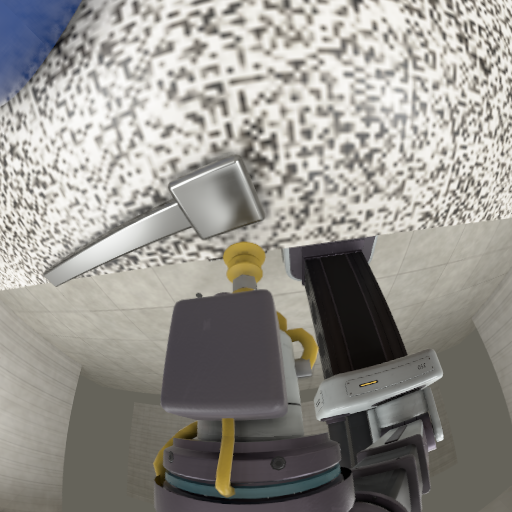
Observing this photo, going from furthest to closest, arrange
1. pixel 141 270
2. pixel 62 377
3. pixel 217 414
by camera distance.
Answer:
pixel 62 377
pixel 141 270
pixel 217 414

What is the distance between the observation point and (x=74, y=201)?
124 mm

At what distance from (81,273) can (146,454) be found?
7.57 metres

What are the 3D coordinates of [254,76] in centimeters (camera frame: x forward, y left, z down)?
(8.7, 0.1, -8.6)

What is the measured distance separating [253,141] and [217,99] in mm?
30

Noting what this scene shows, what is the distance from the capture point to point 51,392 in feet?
7.36

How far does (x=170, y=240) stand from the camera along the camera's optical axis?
154 mm

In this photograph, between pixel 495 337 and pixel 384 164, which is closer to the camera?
pixel 384 164

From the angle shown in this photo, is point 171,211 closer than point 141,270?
Yes

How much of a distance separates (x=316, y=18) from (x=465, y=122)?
12.0 centimetres

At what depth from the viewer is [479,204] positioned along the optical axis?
0.448ft

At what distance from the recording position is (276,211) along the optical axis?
142 mm

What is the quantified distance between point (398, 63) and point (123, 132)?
0.15m

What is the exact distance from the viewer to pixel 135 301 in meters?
1.70

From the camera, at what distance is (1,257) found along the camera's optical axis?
151 mm

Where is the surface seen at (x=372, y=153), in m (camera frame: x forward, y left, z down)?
(0.115, -0.069, -0.061)

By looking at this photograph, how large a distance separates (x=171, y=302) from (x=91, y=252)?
1.70 metres

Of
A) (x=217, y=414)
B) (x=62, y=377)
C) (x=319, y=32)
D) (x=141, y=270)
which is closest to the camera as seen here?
(x=217, y=414)

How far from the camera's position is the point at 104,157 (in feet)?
0.35

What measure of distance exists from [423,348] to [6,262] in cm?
487.3

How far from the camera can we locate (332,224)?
151mm

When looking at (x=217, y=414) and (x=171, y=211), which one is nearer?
(x=217, y=414)

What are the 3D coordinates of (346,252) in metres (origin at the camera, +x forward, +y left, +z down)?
(1.054, -0.437, -0.017)
